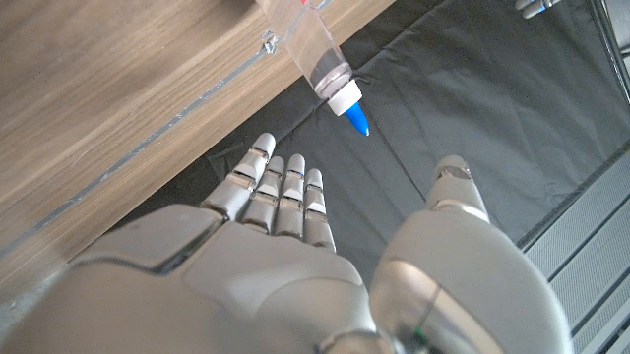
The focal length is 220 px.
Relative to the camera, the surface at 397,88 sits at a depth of 61.3 cm.
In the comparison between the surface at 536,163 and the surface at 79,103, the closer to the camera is the surface at 79,103.
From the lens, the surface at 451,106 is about 65.3 cm away.
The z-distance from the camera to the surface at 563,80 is 71.9 cm.
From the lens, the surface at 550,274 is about 83.7 cm away.
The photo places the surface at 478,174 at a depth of 70.2 cm.
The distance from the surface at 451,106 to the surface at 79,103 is 77.1 cm.
